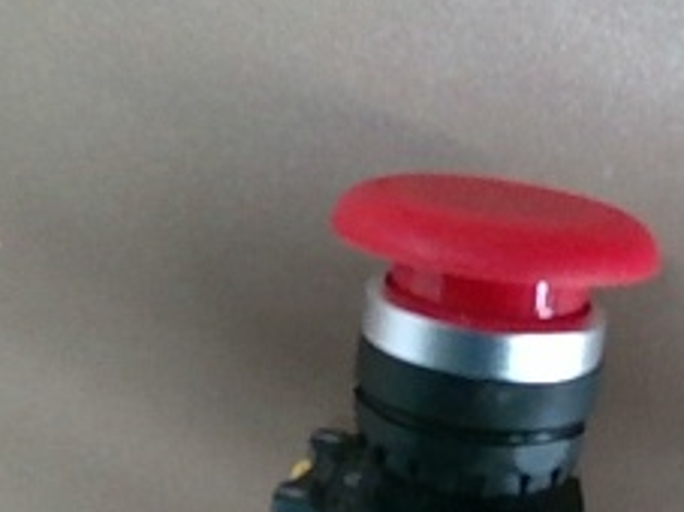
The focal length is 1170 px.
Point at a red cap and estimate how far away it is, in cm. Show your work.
Pixel: (492, 239)
Edges: (378, 252), (658, 252)
Size in pixels = 658 − 378 = 280 px
Physical size ≈ 3.3 cm
Depth = focal length × physical size ÷ size in pixels = 1170 × 3.3 ÷ 280 = 13.8 cm
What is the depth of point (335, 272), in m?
0.170
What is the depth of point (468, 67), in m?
0.165
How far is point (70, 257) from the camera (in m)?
0.173
